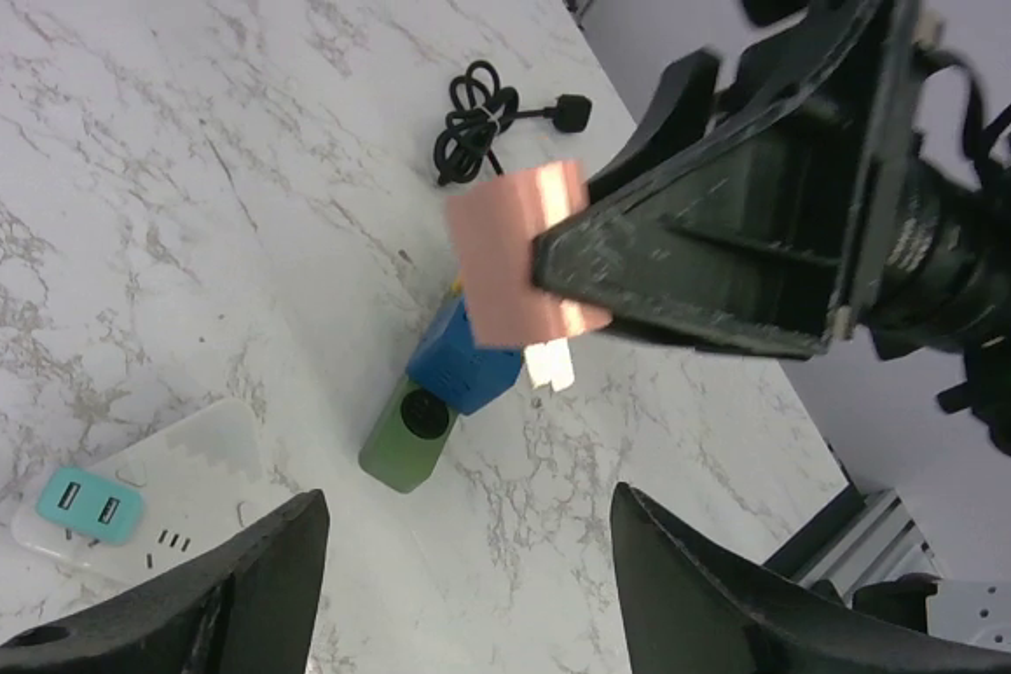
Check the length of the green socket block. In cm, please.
Probably 7 cm.
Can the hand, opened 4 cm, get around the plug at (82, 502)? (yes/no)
Yes
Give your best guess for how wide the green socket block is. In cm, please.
Somewhere near 5 cm.
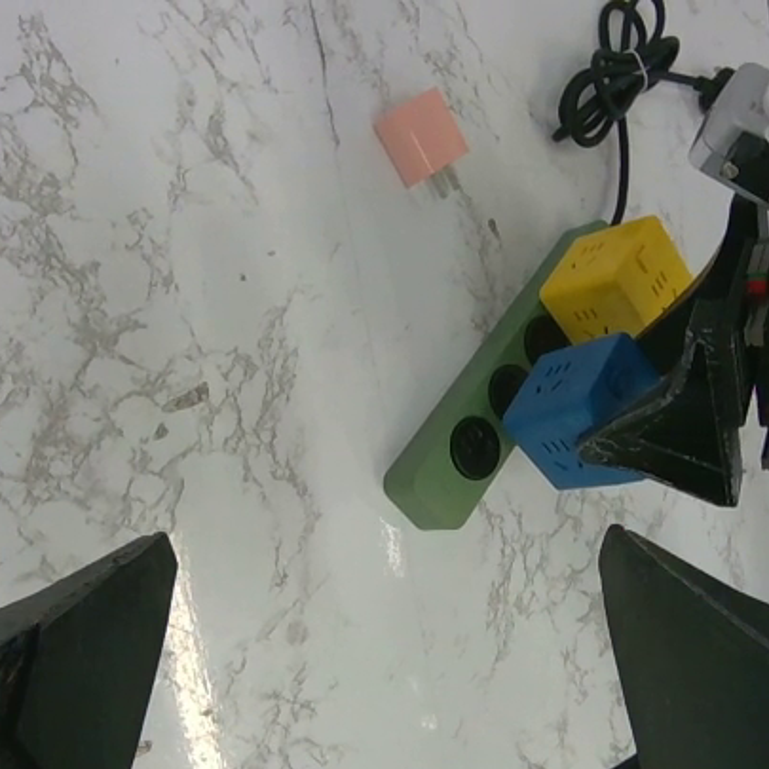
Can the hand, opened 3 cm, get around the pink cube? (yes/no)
No
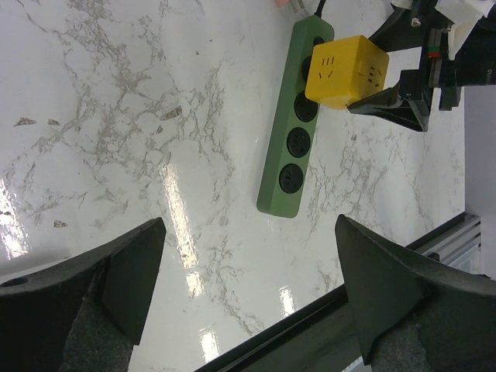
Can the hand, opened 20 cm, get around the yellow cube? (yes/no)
Yes
